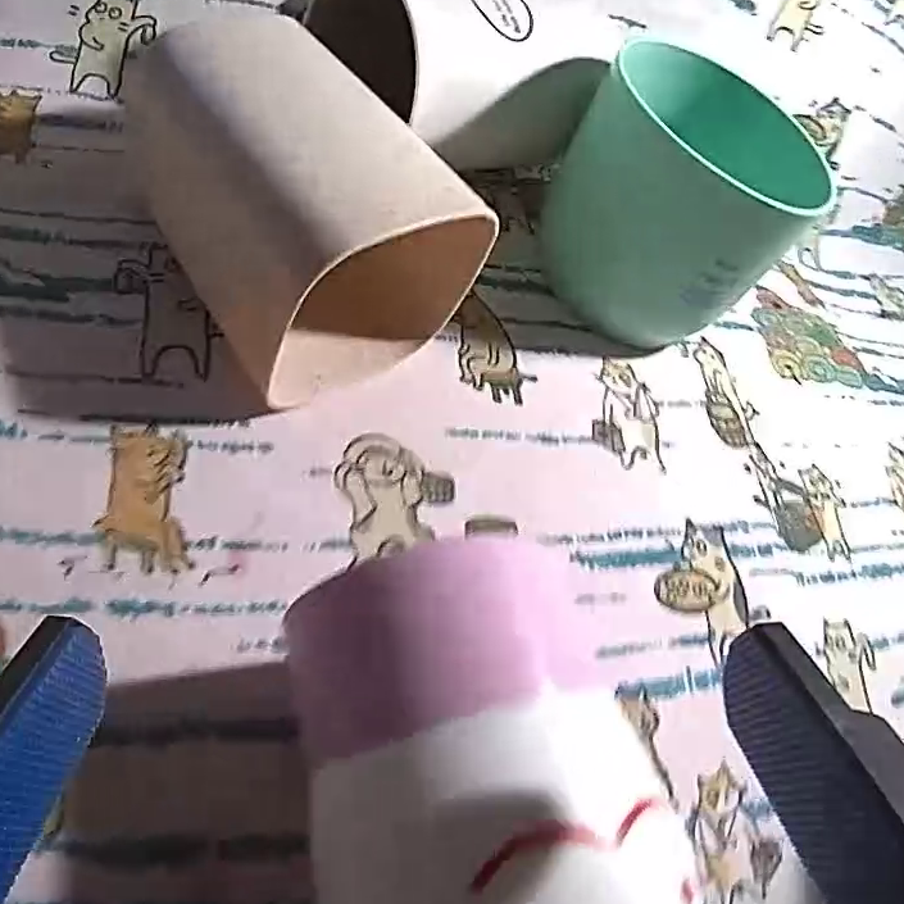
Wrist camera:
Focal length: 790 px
Hey, can you tell me if the beige square cup near (331, 244) is wider than 33 mm?
(A) Yes
(B) No
A
In the photo, is the beige square cup near (331, 244) right or left of the green cup near (686, 181)?
(A) right
(B) left
B
